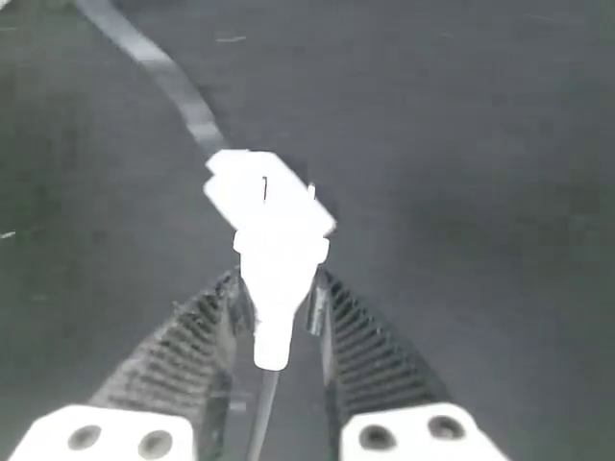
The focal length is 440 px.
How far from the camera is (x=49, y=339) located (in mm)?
226

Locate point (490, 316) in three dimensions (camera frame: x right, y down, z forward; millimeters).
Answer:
(99, 49, 231)

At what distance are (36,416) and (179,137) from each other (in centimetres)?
16.6

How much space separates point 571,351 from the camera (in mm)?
235

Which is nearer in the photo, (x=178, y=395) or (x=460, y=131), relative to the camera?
(x=178, y=395)

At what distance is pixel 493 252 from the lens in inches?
8.94

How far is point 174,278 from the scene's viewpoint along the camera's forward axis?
224 millimetres

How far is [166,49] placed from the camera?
20.9cm

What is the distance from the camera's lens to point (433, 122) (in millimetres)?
218

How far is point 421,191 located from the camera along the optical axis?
0.222 m

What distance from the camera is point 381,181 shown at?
0.723 feet

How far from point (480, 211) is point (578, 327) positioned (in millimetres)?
84

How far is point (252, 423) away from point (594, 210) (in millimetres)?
211

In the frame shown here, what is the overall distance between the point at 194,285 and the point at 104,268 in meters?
0.046

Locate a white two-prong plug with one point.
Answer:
[270, 225]

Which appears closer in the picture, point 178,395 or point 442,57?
point 178,395

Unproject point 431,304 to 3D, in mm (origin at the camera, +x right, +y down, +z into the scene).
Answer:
(68, 42, 229)

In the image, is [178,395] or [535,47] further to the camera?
[535,47]
